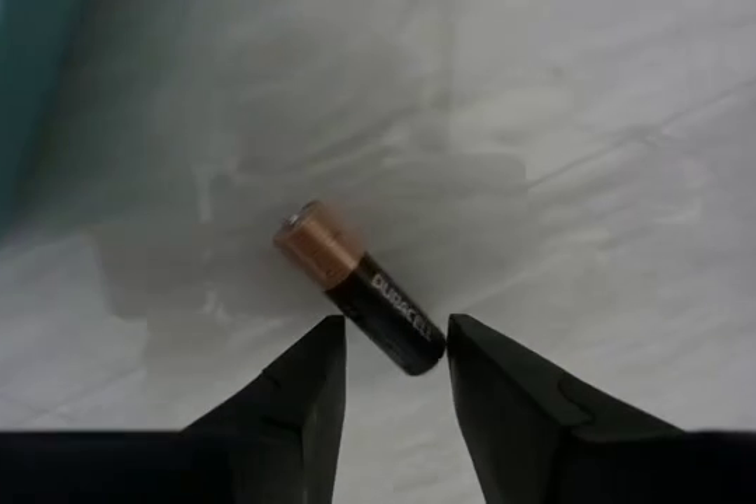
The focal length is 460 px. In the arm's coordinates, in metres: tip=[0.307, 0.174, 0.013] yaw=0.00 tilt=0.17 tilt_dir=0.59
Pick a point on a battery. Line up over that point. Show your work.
Battery: pixel (312, 238)
Where the gripper would land: (393, 335)
Error right in the picture ≈ -0.019 m
Error up in the picture ≈ 0.027 m
Picture right, in the arm's axes = (cos(yaw), sin(yaw)) = (cos(0.00), sin(0.00)) = (1.000, 0.000)
Picture up, in the arm's axes = (-sin(yaw), cos(yaw)) = (0.000, 1.000)
Move = error right · picture right + error up · picture up = -0.019 · (1.000, 0.000) + 0.027 · (0.000, 1.000) = (-0.019, 0.027) m
Target = tip + move = (0.307, 0.174) + (-0.019, 0.027) = (0.288, 0.201) m
Length of the move = √((-0.019)² + 0.027²) = 0.033 m
Lined up before moving (within 0.02 m)? 0.033 ≥ 0.02, so no
